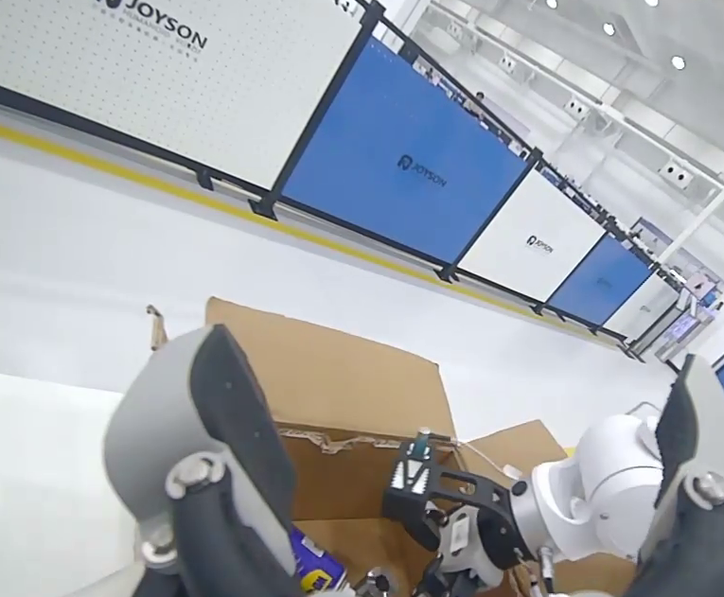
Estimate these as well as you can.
**Question:** Compute the depth of the surface at (483, 287) in camera coordinates. Reply in plain English.
**Answer:** The image puts the surface at (483, 287) at a depth of 3.97 meters.

**Question:** What depth does the camera see the surface at (109, 221) at? Reply in plain English.
**Answer:** The surface at (109, 221) is at a depth of 1.83 meters.

**Question:** Is the distance from the camera to the surface at (195, 274) greater than the distance to the surface at (449, 116)? Reply YES or NO.
**Answer:** NO

**Question:** Can you tell if the surface at (579, 339) is more than 9.5 meters away from the camera? Reply YES or NO.
**Answer:** NO

**Question:** At what distance from the camera does the surface at (444, 202) appear? Reply in plain English.
**Answer:** Measured from the camera, the surface at (444, 202) is 3.02 meters away.

**Question:** Camera-to-surface at (487, 132) range? Reply in plain English.
**Answer:** The distance between the lens and the surface at (487, 132) is 2.75 meters.

